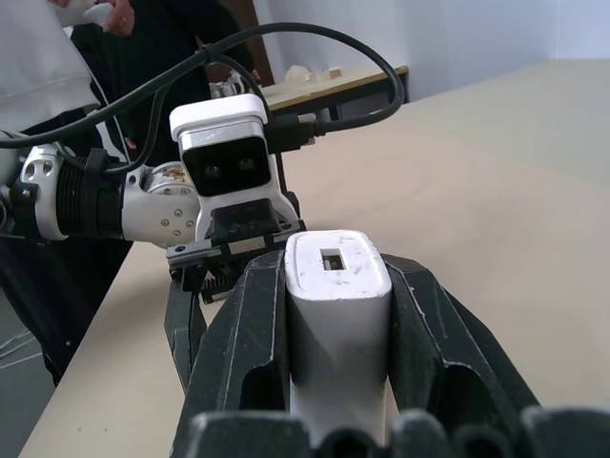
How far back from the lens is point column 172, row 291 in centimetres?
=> 19.2 centimetres
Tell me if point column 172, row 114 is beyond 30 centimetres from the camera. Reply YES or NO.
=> NO
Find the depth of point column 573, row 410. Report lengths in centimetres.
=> 5.1 centimetres
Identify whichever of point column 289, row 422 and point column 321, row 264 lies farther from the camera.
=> point column 321, row 264
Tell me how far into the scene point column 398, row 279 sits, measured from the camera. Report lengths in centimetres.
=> 7.7 centimetres
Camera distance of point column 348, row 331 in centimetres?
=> 7.6 centimetres
